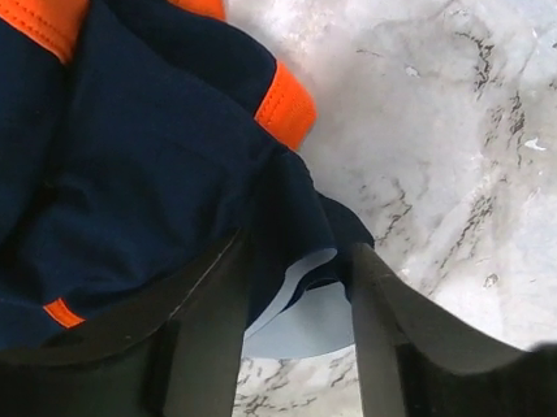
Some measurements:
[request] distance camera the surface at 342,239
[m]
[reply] 0.156 metres
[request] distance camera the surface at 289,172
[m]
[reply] 0.143 metres
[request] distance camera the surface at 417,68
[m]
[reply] 0.157 metres
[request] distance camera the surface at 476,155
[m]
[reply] 0.163 metres
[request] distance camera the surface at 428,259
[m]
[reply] 0.182 metres
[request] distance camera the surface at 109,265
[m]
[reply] 0.150 metres
